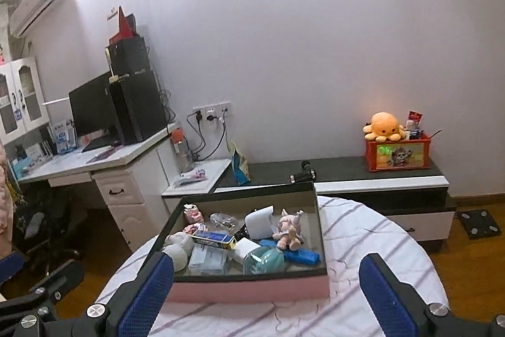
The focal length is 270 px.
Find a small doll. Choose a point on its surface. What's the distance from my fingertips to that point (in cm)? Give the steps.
Where the fingertips would meet: at (266, 259), depth ≈ 12.9 cm
Small doll: at (287, 235), depth ≈ 40.8 cm
Forward = object depth - fingertip depth = 40.8 - 12.9 = 27.9 cm
Right of the fingertips ≈ 3.5 cm
Down from the fingertips ≈ 4.1 cm
Total distance = sqrt(forward^2 + right^2 + down^2) = sqrt(27.9^2 + 3.5^2 + 4.1^2) = 28.4 cm
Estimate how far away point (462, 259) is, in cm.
105.3
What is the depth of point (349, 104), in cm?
131.5
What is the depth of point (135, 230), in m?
1.36
